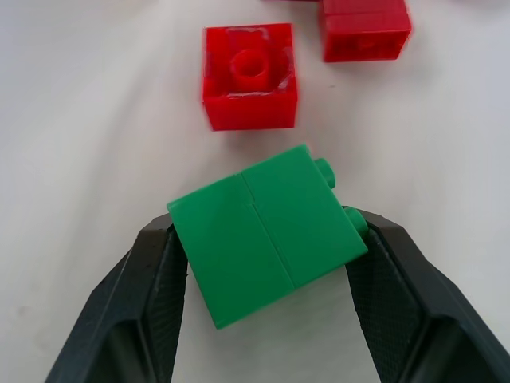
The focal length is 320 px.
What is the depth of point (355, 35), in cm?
11.9
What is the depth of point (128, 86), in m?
0.133
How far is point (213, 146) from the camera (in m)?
0.121
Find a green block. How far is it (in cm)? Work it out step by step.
Position in the image: (264, 230)
Edges: (192, 267), (336, 200)
Size in pixels = sqrt((336 - 192)^2 + (267 - 200)^2) = 159 px
Physical size: about 4.0 cm
Distance = focal length * physical size / size in pixels = 320 * 4.0 / 159 = 8.1 cm
